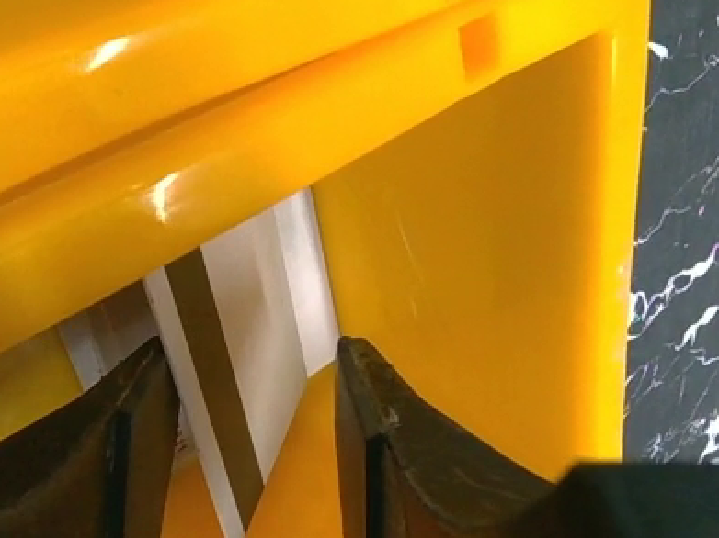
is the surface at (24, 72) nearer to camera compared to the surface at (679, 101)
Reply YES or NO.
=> YES
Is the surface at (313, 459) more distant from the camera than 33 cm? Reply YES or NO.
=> NO
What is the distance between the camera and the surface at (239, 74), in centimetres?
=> About 7.2 cm
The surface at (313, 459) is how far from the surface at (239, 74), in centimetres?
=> About 12.5 cm
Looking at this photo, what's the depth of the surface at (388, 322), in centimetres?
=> About 17.7 cm
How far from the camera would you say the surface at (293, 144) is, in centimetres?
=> About 7.7 cm
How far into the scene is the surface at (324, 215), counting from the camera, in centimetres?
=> About 17.7 cm
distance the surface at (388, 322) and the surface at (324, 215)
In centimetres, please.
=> About 2.7 cm
